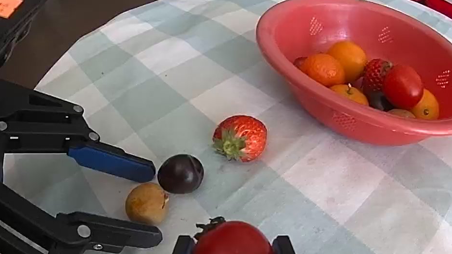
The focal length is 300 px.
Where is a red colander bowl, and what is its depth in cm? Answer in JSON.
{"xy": [302, 26], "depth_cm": 25.2}
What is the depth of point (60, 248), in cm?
12.1
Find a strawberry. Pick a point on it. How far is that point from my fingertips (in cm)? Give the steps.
Where the fingertips would meet: pixel (234, 251), depth: about 12.9 cm
Strawberry: pixel (240, 136), depth: about 18.9 cm
Ahead = object depth - fingertip depth = 18.9 - 12.9 = 6.0 cm
Right of the fingertips: about 0.4 cm
Down from the fingertips: about -5.8 cm
Distance = sqrt(ahead^2 + right^2 + down^2) = sqrt(6.0^2 + 0.4^2 + (-5.8)^2) = 8.4 cm
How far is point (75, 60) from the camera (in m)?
0.314
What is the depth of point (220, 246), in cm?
10.4
